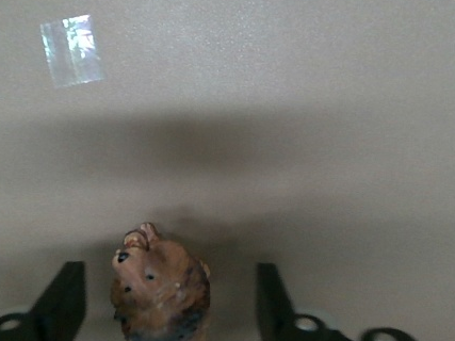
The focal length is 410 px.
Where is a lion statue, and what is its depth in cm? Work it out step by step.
Pixel: (160, 292)
Edge pixels: (111, 298), (210, 298)
Apparent size = 210 - 111 = 99 px
Physical size ~ 3.4 cm
Depth = focal length * physical size / apparent size = 410 * 3.4 / 99 = 14.1 cm
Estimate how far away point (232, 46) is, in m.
0.186
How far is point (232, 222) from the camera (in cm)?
19.4
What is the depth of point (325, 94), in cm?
18.8
